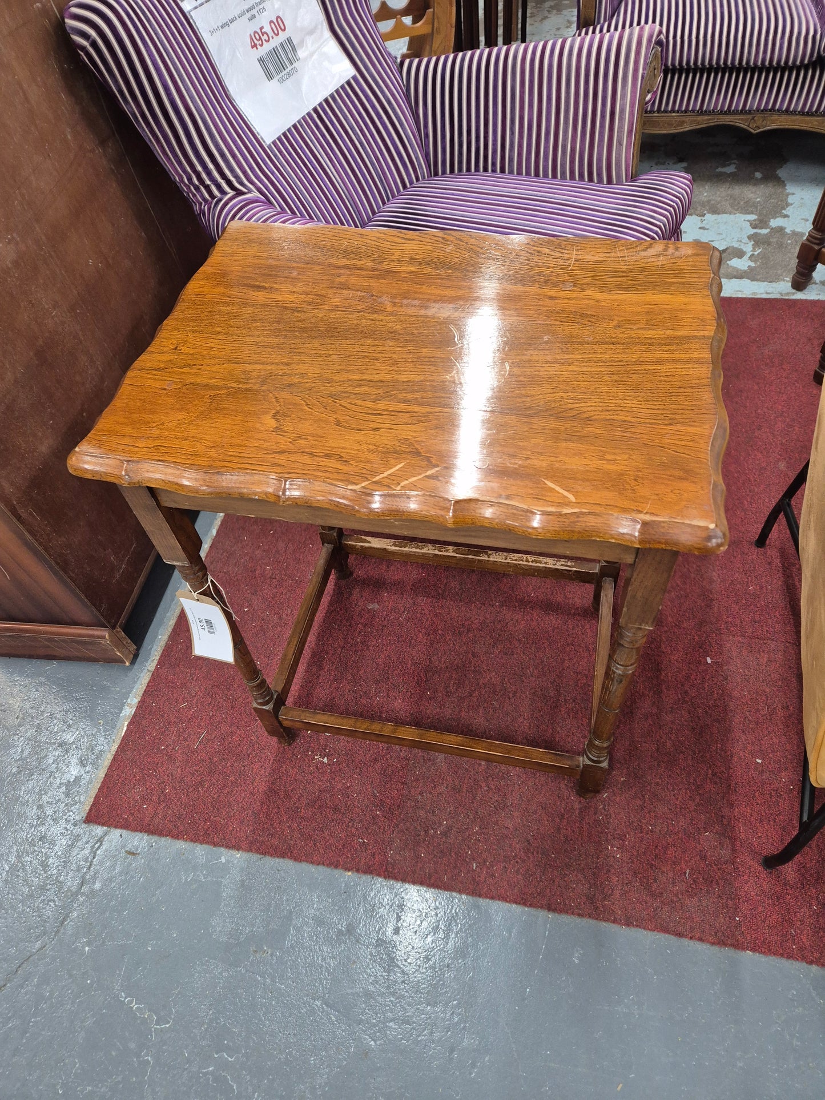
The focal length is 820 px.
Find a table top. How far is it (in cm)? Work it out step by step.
Pixel: (438, 385)
Opposite edges: (125, 376), (720, 394)
Span in pixels = √((720 - 125)² + (394 - 376)²) = 595 px
Actual span ≈ 60.1 cm
Distance from the camera = focal length × actual span / span in pixels = 820 × 60.1 / 595 = 82.8 cm
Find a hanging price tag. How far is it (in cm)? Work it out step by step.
Pixel: (207, 627)
Opposite edges: (187, 591), (229, 663)
Span in pixels = √((229 - 187)² + (663 - 591)²) = 83 px
Actual span ≈ 9.6 cm
Distance from the camera = focal length × actual span / span in pixels = 820 × 9.6 / 83 = 94.8 cm
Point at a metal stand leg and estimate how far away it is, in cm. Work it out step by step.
Pixel: (784, 511)
Opposite edges: (760, 549), (807, 462)
Span in pixels = √((807 - 760)² + (549 - 462)²) = 99 px
Actual span ≈ 14.9 cm
Distance from the camera = focal length × actual span / span in pixels = 820 × 14.9 / 99 = 123.4 cm
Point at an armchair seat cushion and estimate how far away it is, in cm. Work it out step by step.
Pixel: (543, 207)
Opposite edges: (378, 211), (689, 207)
Span in pixels = √((689 - 378)² + (211 - 207)²) = 311 px
Actual span ≈ 50.7 cm
Distance from the camera = focal length × actual span / span in pixels = 820 × 50.7 / 311 = 133.7 cm
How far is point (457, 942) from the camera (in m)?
1.016
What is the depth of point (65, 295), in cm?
111.8
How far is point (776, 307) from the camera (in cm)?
171.7
